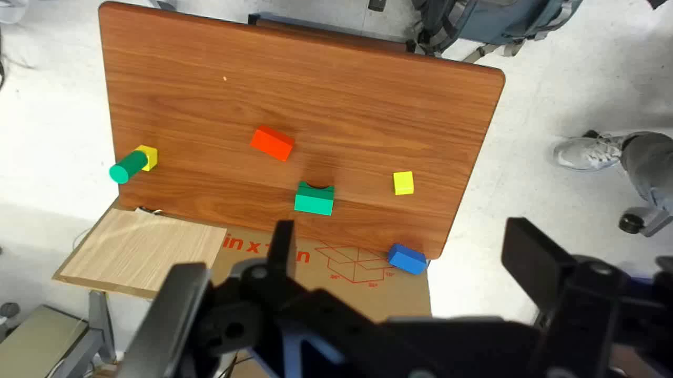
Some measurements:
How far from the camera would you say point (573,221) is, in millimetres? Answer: Approx. 1438 millimetres.
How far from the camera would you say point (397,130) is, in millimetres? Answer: Approx. 598 millimetres.
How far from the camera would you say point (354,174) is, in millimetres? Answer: Approx. 639 millimetres.
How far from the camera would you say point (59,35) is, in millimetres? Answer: Approx. 1309 millimetres.
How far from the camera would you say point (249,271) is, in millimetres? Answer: Approx. 113 millimetres.
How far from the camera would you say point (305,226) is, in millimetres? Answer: Approx. 694 millimetres.
